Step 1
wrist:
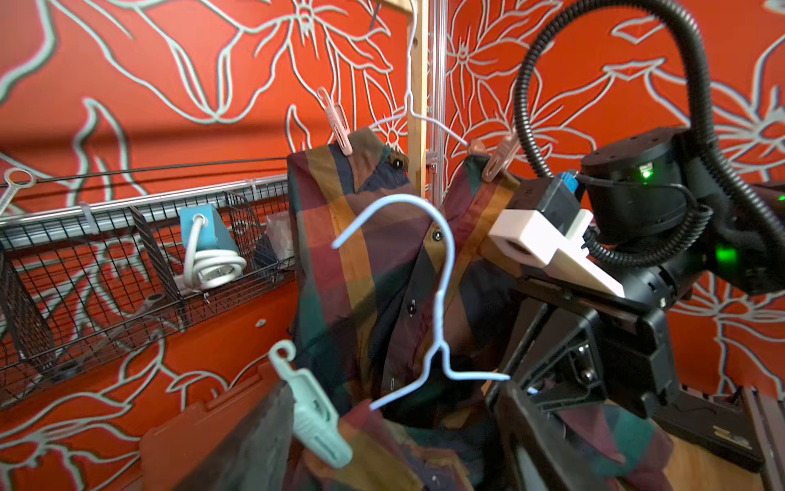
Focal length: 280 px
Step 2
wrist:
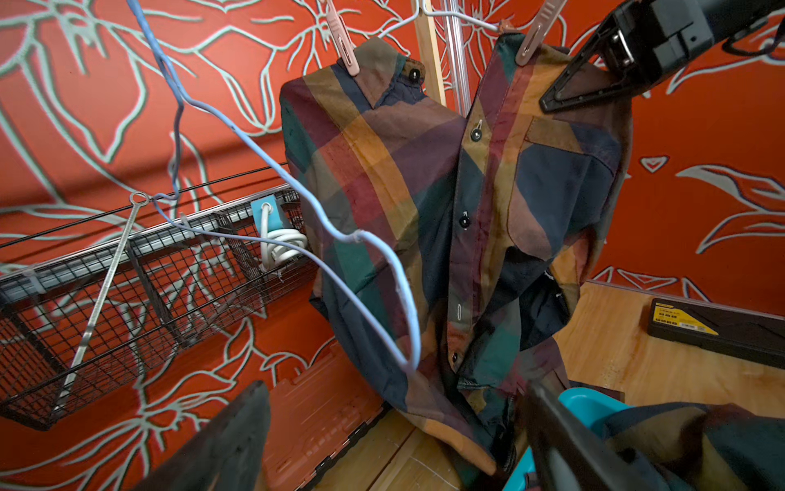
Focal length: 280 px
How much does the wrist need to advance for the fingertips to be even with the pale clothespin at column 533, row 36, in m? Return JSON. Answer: {"answer_m": 0.260}
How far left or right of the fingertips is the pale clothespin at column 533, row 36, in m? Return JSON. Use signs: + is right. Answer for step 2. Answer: {"right_m": 0.133}
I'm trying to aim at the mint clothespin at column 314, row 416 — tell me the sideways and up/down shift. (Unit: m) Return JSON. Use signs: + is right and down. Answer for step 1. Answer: {"right_m": -0.043, "down_m": 0.055}
